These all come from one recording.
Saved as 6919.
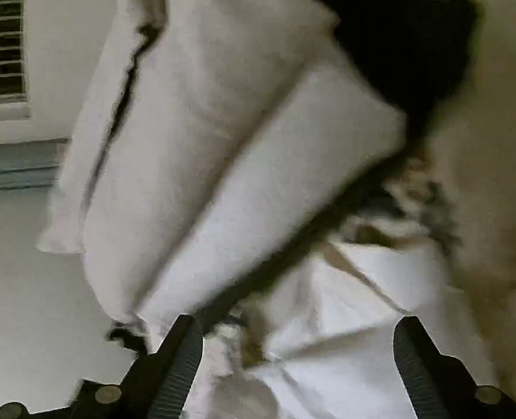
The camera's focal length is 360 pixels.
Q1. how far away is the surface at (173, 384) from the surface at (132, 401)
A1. 1.5 cm

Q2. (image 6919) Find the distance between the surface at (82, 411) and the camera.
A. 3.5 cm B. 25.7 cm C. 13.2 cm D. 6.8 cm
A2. D

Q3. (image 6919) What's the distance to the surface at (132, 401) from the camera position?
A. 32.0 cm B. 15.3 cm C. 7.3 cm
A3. C

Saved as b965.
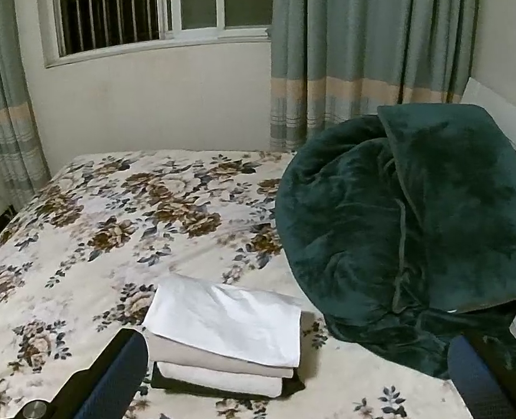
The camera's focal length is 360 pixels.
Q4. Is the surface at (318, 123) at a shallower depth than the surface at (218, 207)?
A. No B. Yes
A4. A

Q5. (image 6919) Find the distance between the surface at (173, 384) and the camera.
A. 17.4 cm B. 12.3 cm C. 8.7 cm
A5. C

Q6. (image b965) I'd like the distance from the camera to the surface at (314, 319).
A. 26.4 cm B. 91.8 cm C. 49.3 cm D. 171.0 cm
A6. B

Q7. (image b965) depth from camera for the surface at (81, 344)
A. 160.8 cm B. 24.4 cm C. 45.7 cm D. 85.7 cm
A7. D

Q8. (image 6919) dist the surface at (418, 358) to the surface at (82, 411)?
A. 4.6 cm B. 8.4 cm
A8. B

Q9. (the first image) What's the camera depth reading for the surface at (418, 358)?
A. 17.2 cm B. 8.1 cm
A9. B

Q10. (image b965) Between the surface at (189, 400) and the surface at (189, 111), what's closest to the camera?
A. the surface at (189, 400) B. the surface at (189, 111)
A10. A

